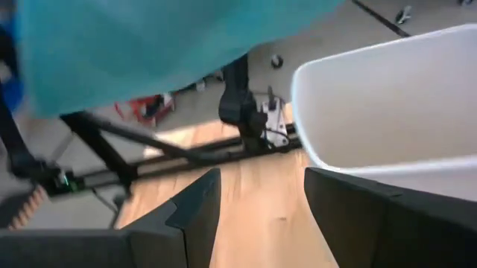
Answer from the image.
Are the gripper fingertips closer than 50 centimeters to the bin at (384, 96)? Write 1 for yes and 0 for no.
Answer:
1
